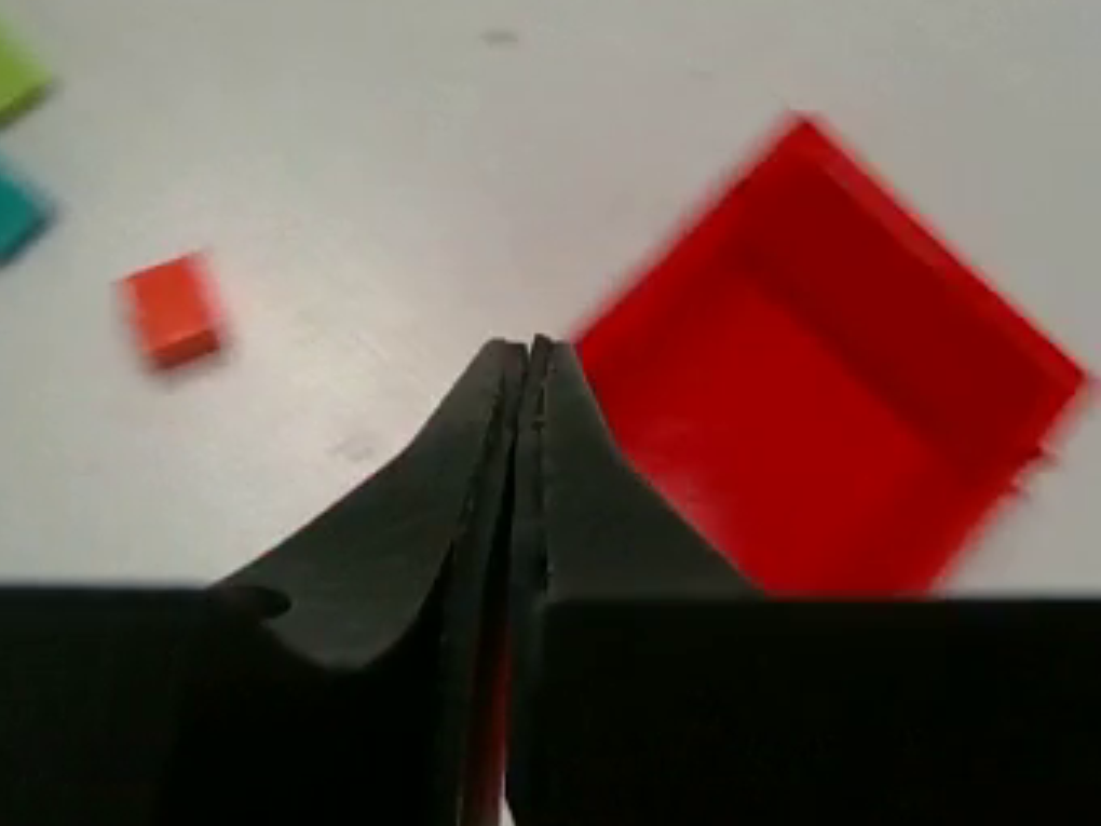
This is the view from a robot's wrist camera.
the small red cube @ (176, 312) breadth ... 2.4 cm.
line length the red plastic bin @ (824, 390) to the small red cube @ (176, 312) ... 21.5 cm.
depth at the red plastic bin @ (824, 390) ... 43.7 cm.
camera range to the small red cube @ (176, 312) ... 38.3 cm.
